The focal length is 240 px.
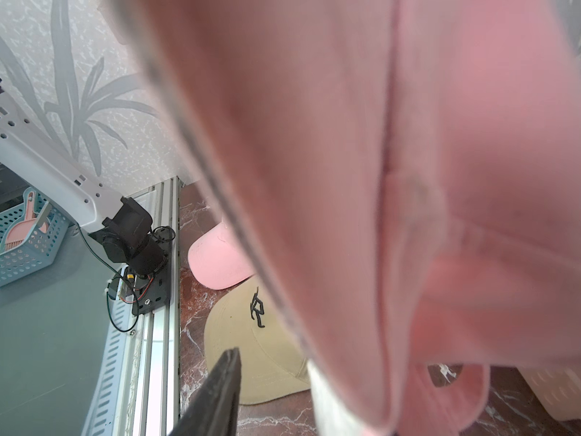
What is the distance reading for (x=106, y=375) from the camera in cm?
38.2

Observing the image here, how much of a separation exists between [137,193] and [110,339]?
430mm

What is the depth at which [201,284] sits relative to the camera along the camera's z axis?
0.436m

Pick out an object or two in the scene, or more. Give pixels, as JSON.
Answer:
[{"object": "crown", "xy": [430, 189]}]

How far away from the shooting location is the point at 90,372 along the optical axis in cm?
39.2

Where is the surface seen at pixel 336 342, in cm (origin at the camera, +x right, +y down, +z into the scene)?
(2.2, 5.7, 12.1)

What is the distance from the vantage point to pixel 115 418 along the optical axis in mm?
338

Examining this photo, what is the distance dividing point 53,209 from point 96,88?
34.8cm

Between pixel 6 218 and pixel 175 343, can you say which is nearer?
pixel 175 343

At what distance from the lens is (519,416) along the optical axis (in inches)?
10.14

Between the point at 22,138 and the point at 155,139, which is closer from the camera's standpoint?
the point at 22,138

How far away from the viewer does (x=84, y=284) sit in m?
0.528

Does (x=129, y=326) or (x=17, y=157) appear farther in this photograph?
(x=129, y=326)

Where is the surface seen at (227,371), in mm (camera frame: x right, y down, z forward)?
(-20, 46, 78)

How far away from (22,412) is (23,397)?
0.026 meters

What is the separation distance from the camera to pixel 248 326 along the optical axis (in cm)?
36.2

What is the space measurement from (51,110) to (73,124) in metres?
0.044

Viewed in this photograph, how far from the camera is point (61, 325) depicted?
1.537 ft
